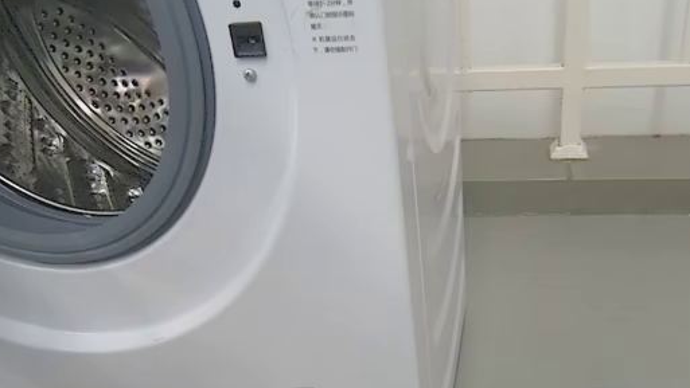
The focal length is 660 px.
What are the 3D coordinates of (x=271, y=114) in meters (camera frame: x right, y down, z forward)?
(-0.049, -0.051, 0.474)

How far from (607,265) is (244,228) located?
0.710m

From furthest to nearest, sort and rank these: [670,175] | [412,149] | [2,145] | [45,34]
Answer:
[670,175] > [45,34] > [2,145] > [412,149]

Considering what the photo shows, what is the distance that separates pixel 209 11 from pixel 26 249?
0.868ft

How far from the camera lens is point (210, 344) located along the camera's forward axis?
55.2 centimetres

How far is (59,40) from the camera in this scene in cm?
78.1

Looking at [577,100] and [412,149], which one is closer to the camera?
[412,149]

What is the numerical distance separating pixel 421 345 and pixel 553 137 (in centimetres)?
88.3

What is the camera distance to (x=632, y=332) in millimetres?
850

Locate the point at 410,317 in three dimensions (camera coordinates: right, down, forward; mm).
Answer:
(48, 92, 494)

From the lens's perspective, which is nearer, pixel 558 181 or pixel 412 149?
pixel 412 149

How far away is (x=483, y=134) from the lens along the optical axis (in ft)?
4.384

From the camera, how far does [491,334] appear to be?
0.891 metres

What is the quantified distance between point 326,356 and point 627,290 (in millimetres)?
598

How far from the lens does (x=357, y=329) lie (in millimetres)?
511

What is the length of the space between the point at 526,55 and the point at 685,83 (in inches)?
11.09

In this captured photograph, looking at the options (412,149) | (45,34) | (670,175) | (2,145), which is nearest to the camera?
(412,149)

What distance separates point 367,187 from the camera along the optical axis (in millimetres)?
460

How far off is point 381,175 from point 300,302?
0.415 feet

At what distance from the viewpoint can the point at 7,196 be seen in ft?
1.953

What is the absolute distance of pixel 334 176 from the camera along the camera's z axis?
1.520ft

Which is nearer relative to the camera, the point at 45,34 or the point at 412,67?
the point at 412,67

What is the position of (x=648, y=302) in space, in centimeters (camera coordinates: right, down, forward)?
(43.1, 15.2, 90.8)
